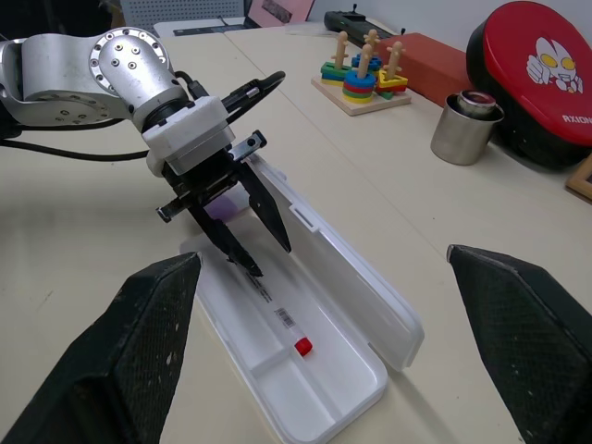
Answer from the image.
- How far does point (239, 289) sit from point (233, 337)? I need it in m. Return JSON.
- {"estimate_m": 0.044}
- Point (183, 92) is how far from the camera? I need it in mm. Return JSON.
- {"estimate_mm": 260}
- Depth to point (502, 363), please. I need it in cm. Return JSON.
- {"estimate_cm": 7.7}
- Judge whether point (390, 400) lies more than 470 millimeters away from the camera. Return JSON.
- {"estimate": false}
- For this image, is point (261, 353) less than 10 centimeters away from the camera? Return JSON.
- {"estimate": false}
